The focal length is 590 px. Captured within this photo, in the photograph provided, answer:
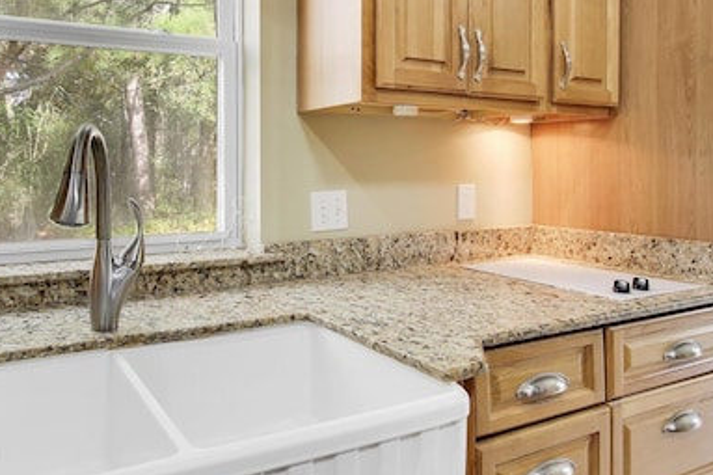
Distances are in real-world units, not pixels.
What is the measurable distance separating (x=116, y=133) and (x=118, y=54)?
21cm

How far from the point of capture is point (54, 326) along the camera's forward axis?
114cm

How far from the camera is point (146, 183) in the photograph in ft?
4.98

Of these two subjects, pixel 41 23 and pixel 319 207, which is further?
pixel 319 207

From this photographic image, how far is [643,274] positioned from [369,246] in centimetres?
80

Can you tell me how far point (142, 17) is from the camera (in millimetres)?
1470

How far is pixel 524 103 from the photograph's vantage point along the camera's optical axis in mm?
1722

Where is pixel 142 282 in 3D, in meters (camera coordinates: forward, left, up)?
(1.41, 0.52, -0.11)

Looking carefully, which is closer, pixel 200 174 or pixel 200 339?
pixel 200 339

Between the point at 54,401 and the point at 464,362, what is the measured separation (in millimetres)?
717

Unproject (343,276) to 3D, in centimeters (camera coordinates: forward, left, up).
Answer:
(173, 4, -11)

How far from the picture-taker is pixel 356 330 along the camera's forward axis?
119cm

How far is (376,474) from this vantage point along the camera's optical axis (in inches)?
33.9

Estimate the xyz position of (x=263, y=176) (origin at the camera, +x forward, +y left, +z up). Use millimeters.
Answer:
(1607, 259, 171)

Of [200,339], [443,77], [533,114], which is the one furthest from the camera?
[533,114]

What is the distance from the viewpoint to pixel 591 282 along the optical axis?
5.73 ft

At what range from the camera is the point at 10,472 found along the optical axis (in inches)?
39.6

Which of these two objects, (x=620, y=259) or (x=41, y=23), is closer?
(x=41, y=23)

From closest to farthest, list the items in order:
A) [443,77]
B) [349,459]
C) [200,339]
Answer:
[349,459], [200,339], [443,77]

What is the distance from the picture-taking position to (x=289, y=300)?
56.1 inches

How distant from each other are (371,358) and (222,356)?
31 centimetres

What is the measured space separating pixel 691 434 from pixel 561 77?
96 centimetres

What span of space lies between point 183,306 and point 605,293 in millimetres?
1044
